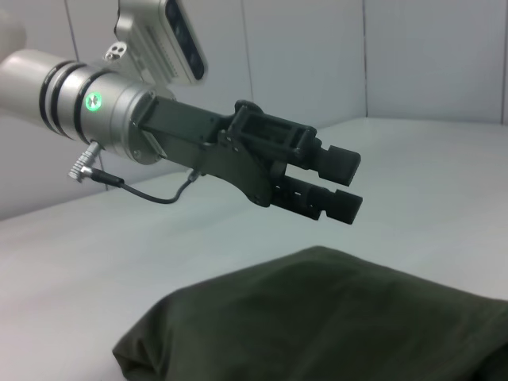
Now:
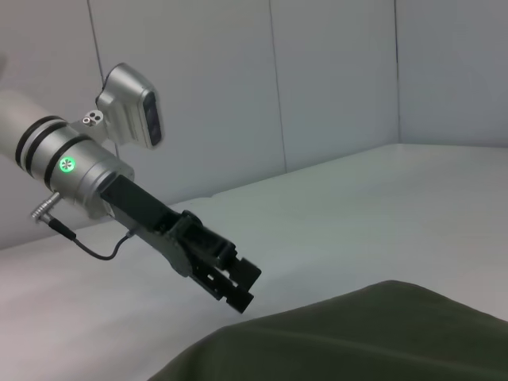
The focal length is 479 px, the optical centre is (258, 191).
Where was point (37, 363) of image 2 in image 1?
[38, 319]
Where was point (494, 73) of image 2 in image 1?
[459, 45]
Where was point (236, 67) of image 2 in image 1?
[212, 40]
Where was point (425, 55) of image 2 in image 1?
[395, 26]
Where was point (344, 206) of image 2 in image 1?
[315, 175]
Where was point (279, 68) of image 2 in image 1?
[254, 40]
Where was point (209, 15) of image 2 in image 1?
out of view
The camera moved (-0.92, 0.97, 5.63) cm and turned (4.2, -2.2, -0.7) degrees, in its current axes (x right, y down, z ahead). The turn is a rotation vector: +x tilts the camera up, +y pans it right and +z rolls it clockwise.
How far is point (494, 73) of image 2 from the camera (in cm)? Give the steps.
Same point in image 1: (459, 45)
Lens distortion: small
Corrected for the turn = (459, 45) rotated by (-4.2, 2.2, 0.7) degrees = (478, 83)
Parallax in x = 478 - 494 = -16 px
Pixels from centre = 478 - 258 = 220 px
Depth = (focal length * move right - pixels from centre * move ahead) / parallax = (479 * (-0.92) - 220 * 5.63) / (-16) = (-440.68 - 1238.6) / (-16) = -1679.28 / (-16) = 105.0 cm
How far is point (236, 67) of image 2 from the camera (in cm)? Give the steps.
Same point in image 1: (212, 40)
Lens distortion: small
Corrected for the turn = (212, 40) rotated by (-4.2, 2.2, 0.7) degrees = (233, 78)
Parallax in y = 78 - 67 = 11 px
Pixels from centre = 78 - 191 = -113 px
Depth = (focal length * move down - pixels from centre * move ahead) / parallax = (479 * 0.97 - (-113) * 5.63) / 11 = (464.63 - (-636.19)) / 11 = 1100.82 / 11 = 100.1 cm
